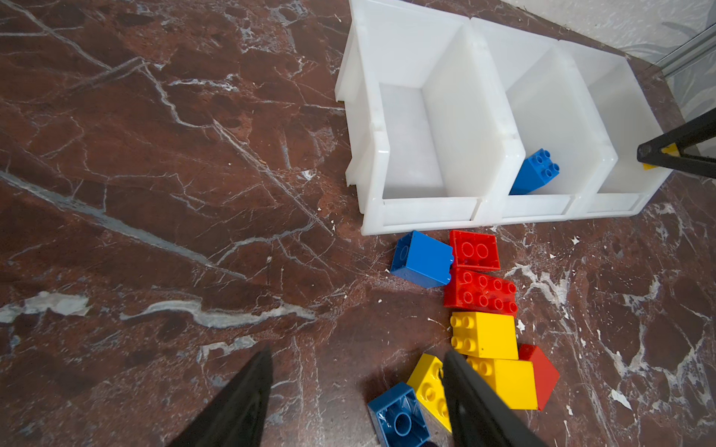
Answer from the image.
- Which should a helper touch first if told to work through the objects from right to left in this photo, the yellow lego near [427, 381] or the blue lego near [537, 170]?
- the blue lego
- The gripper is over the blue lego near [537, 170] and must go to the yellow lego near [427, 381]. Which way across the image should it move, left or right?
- left
